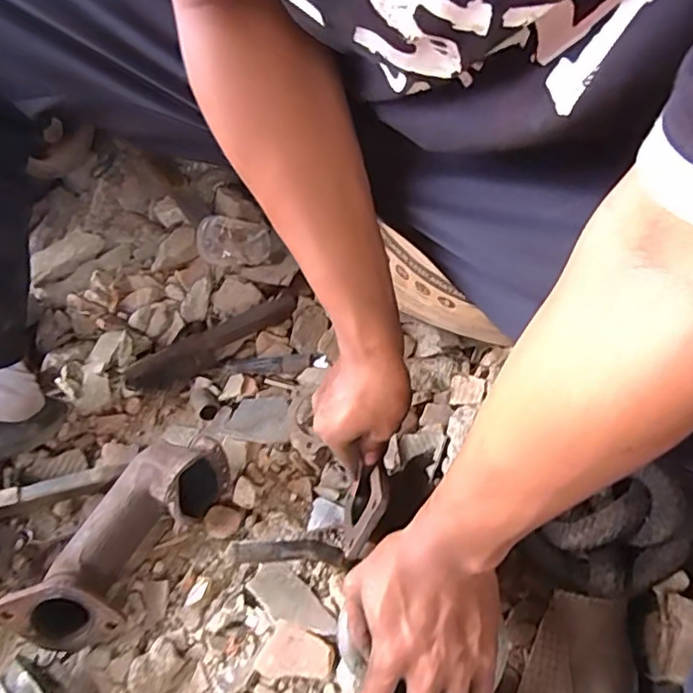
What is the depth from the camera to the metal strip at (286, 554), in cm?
46.5
